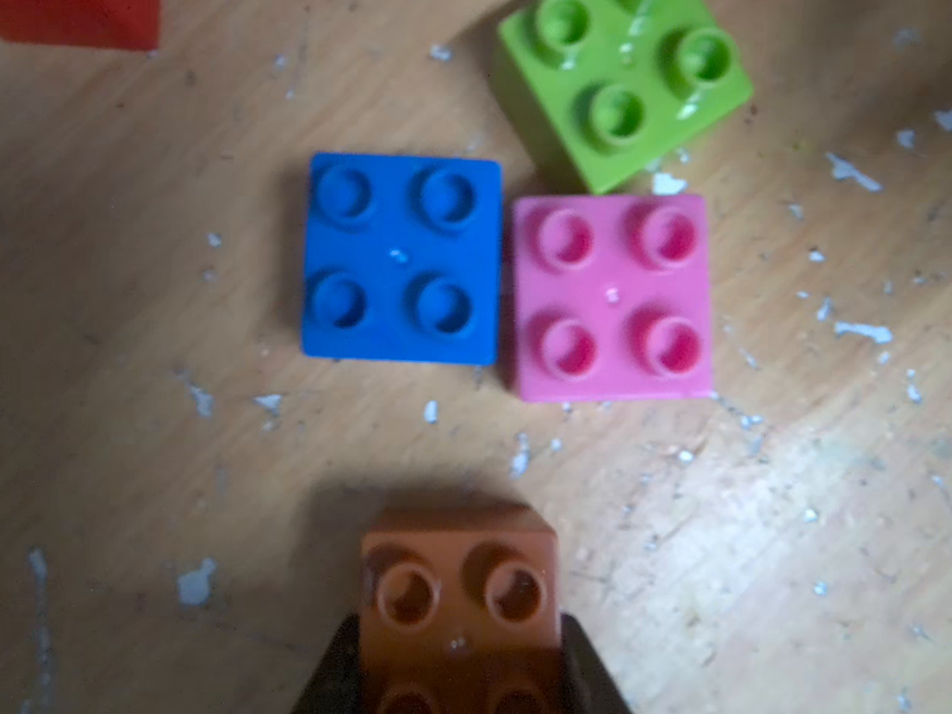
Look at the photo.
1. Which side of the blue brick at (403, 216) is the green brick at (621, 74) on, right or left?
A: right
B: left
A
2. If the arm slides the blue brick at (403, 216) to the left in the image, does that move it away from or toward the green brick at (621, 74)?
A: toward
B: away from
B
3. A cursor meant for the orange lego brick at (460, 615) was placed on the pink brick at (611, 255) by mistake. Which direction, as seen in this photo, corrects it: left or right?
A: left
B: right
A
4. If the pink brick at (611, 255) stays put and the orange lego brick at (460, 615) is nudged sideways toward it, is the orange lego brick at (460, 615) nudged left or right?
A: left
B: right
B
